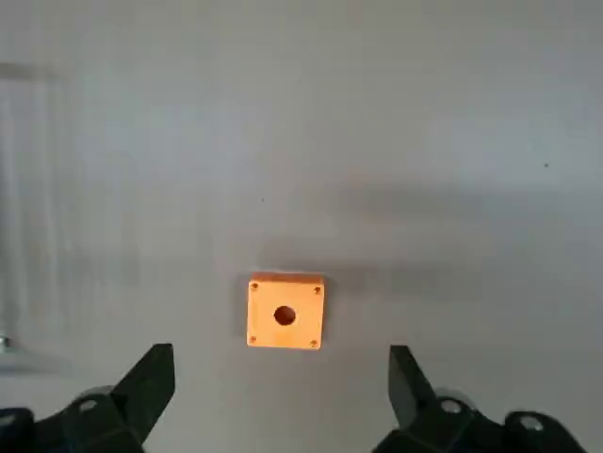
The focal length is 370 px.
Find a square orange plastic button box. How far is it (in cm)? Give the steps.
Position in the image: (285, 302)
Edge pixels: (248, 308), (322, 312)
Apparent span = √((322 - 248)² + (312 - 308)²) = 74 px
Real span ≈ 7.6 cm
Depth = focal length × real span / apparent span = 370 × 7.6 / 74 = 38.0 cm
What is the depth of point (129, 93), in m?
0.368
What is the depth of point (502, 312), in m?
0.408
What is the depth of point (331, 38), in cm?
36.0
